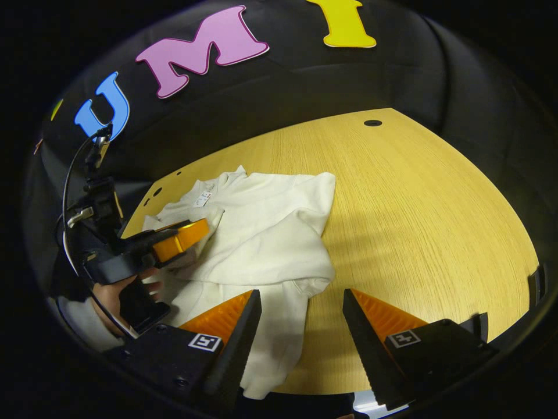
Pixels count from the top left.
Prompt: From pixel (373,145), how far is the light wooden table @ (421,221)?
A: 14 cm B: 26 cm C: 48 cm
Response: B

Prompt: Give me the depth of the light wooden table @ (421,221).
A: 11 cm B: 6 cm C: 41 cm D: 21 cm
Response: D

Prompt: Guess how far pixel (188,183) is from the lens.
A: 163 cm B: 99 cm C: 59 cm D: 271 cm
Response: C

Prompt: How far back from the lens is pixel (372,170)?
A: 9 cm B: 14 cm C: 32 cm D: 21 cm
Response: C

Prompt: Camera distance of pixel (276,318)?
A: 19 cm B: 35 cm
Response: A

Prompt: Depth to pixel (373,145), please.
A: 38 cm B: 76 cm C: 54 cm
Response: A

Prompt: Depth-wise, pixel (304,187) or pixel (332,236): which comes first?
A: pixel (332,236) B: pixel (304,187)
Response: A

